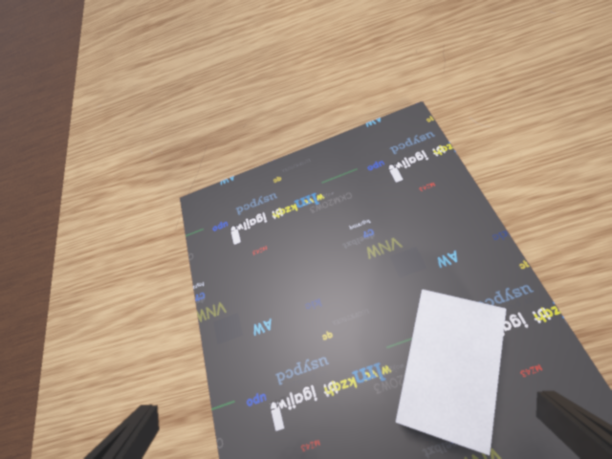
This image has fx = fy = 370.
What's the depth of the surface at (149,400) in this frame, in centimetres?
20.1 cm
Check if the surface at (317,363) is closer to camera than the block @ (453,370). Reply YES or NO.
NO
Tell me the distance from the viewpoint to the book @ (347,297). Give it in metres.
0.183 m
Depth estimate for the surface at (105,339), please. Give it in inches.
8.8 in
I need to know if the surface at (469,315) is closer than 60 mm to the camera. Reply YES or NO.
NO
